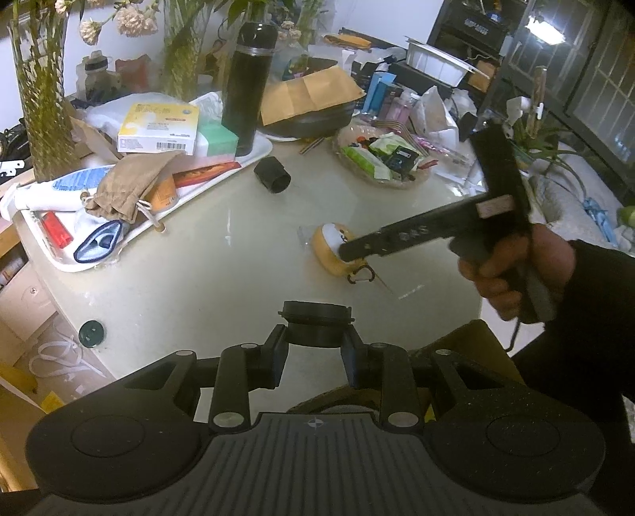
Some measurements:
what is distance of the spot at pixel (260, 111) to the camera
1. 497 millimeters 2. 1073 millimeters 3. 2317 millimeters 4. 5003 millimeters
1
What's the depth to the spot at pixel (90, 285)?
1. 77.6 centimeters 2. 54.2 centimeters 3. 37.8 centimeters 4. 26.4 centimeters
4
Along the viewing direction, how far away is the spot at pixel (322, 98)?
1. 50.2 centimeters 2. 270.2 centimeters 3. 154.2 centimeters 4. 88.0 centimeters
1
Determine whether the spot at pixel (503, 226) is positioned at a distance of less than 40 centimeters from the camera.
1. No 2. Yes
2
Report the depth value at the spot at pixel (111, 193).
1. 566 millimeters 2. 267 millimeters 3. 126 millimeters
2
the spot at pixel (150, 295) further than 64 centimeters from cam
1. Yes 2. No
2
